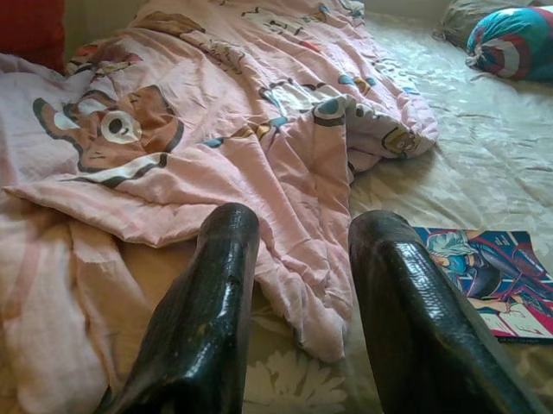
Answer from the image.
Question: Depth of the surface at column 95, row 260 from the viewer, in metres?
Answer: 0.269 metres

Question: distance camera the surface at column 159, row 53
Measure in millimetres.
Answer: 680 millimetres

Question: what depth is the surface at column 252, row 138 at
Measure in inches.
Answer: 17.5 inches

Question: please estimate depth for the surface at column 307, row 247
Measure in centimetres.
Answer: 34.3 centimetres

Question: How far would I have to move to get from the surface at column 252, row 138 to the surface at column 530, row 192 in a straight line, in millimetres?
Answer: 492 millimetres

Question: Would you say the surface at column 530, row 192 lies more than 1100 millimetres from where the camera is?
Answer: no

